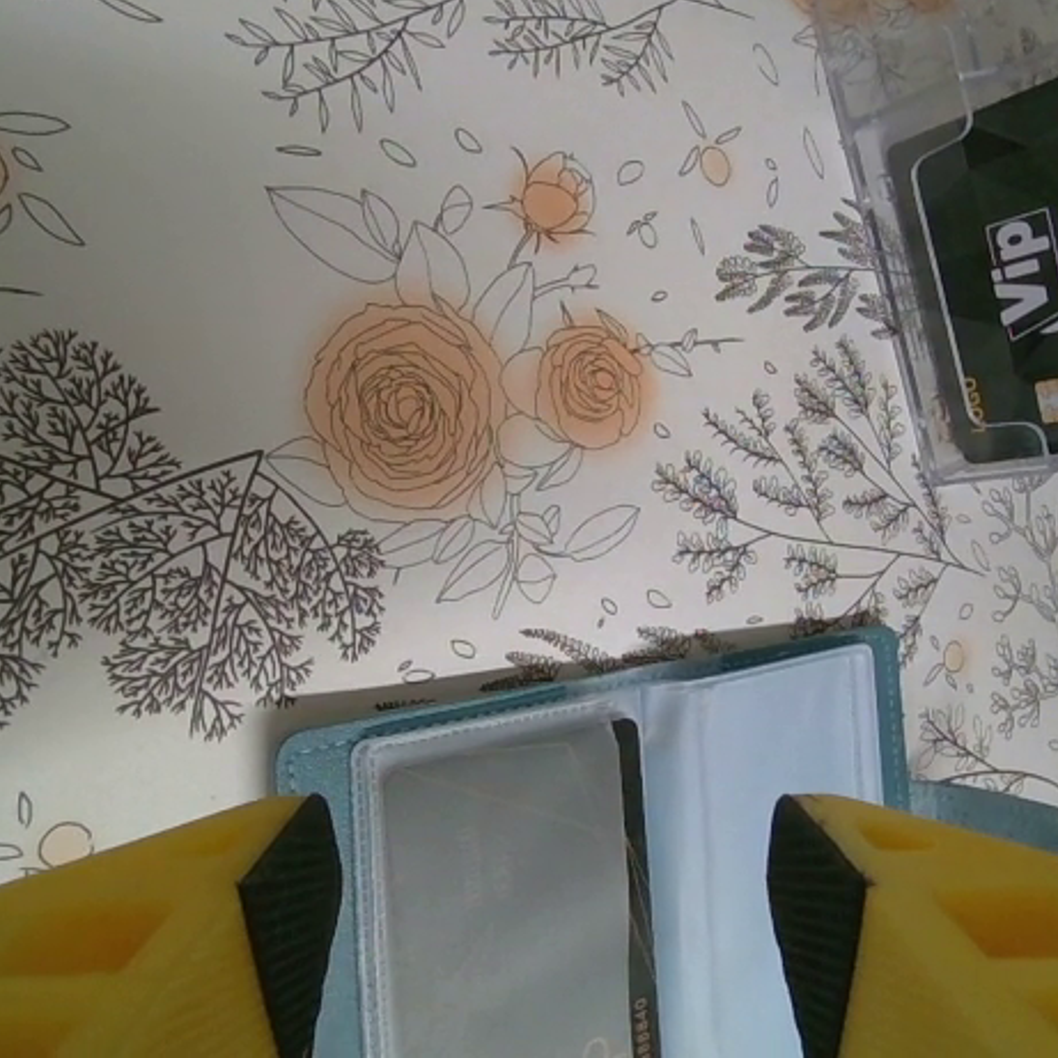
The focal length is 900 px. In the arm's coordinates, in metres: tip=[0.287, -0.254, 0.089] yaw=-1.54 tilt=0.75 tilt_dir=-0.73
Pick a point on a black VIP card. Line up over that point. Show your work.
Black VIP card: pixel (1024, 209)
Spot straight below the gripper: (337, 738)
Gap right in the image ≈ 0.166 m
Gap up in the image ≈ 0.115 m
Image right, in the arm's axes = (cos(yaw), sin(yaw)) = (cos(-1.54), sin(-1.54)) = (0.031, -1.000)
Image up, in the arm's axes = (-sin(yaw), cos(yaw)) = (1.000, 0.031)
Move = gap right × image right + gap up × image up = 0.166 × (0.031, -1.000) + 0.115 × (1.000, 0.031) = (0.120, -0.162) m
Target = tip + move = (0.287, -0.254) + (0.120, -0.162) = (0.407, -0.416) m
Length of the move = √(0.120² + (-0.162)²) = 0.202 m
Lined up before the move (within 0.02 m)? 0.202 ≥ 0.02, so no
